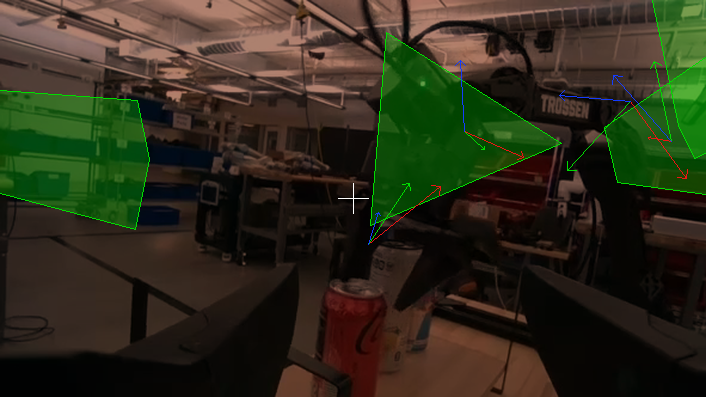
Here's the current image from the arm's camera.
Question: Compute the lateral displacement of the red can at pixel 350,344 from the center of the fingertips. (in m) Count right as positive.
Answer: -0.042

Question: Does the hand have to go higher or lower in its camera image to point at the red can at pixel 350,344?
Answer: down

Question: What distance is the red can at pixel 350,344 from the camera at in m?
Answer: 0.357

